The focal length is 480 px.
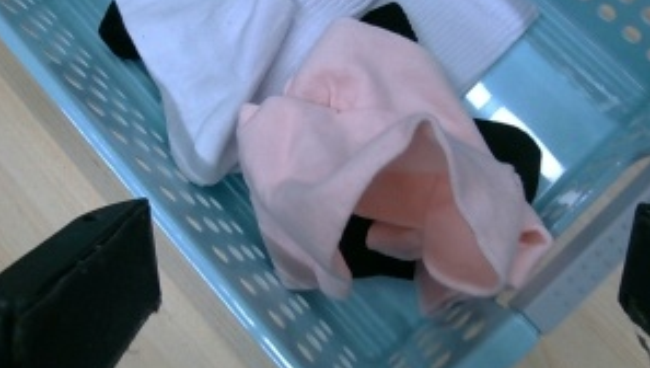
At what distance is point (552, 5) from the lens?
23.4 cm

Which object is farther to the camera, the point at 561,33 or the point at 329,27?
the point at 561,33

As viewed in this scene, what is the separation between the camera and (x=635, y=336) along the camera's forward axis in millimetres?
213

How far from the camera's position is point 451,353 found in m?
0.15

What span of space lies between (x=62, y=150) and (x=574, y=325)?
27.3cm

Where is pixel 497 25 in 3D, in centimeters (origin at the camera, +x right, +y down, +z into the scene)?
(8.7, -7.9, 23.4)

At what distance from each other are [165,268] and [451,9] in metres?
0.20

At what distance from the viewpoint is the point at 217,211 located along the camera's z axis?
0.697ft

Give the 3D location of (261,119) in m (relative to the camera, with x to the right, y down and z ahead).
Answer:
(-0.024, -0.025, 0.183)

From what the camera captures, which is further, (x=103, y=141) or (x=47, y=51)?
(x=47, y=51)

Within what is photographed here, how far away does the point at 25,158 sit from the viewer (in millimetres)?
260

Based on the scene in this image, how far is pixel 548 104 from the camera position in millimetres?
231

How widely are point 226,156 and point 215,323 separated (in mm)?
84

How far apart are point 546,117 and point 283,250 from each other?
14.5cm

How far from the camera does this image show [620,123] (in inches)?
8.79

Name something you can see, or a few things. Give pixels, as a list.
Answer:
- pink sock (375, 158)

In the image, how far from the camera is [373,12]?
0.757ft

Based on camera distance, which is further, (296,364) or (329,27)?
(329,27)
